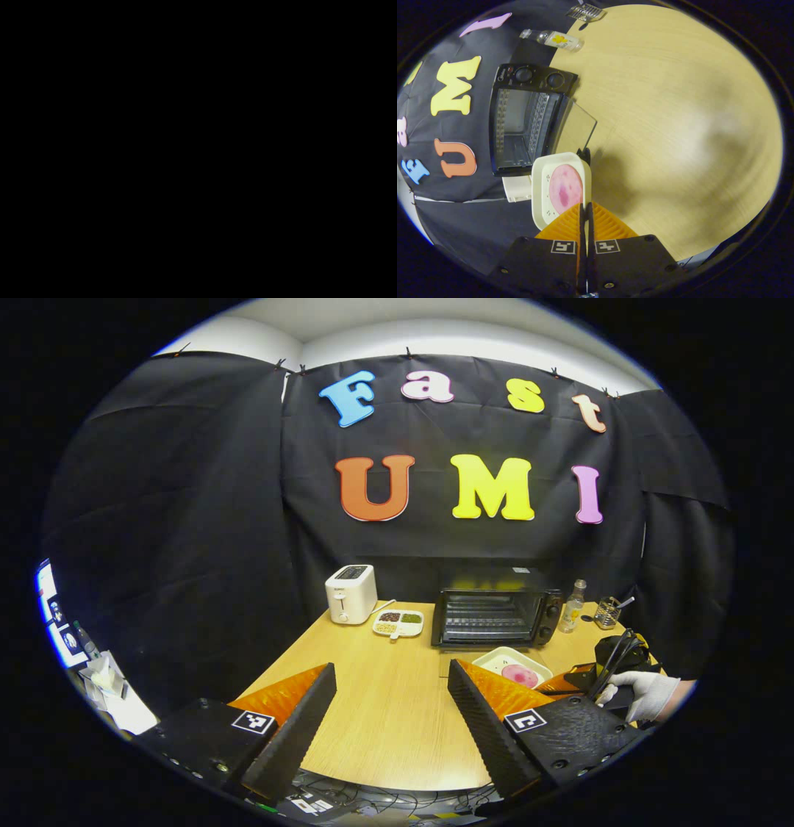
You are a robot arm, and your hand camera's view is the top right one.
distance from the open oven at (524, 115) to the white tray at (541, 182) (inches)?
~14.8 in
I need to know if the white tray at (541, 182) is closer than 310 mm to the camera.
yep
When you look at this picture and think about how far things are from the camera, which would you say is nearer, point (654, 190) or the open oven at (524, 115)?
Point (654, 190), it seems.
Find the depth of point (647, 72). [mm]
The camera is 165 mm from point (647, 72).
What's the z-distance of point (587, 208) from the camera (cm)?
Point (587, 208) sits about 12.3 cm away.
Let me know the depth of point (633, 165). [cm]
It's 20.3 cm away.
